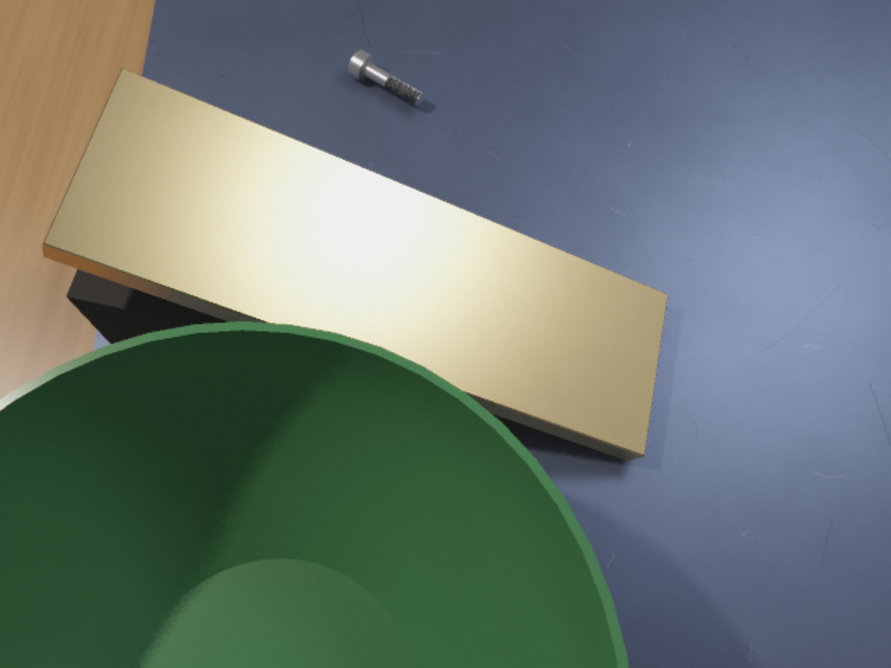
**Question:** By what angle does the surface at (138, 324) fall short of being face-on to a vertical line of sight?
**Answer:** About 90°.

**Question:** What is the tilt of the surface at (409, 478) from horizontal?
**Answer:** About 53°.

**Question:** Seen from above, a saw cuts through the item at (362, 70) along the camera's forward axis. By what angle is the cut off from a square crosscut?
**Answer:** About 35°.

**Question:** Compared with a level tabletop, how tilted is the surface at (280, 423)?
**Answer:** About 58°.

